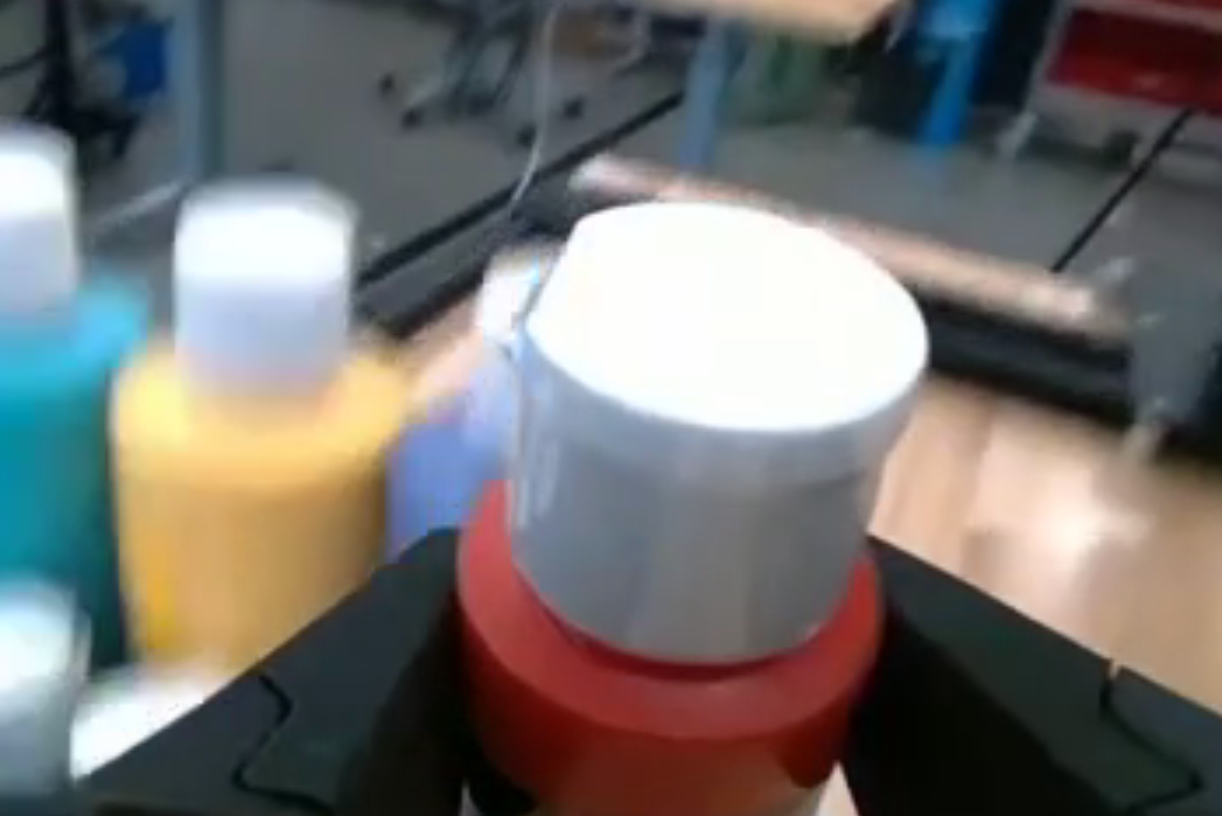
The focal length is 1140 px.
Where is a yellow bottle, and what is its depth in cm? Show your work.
Position in the image: (253, 411)
Opposite edges: (113, 425), (400, 425)
Size in the image = 400 − 113 = 287 px
Physical size ≈ 4.5 cm
Depth = focal length × physical size ÷ size in the image = 1140 × 4.5 ÷ 287 = 17.9 cm
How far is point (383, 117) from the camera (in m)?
3.497
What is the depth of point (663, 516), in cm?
7.6
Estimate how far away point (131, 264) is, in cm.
244.1
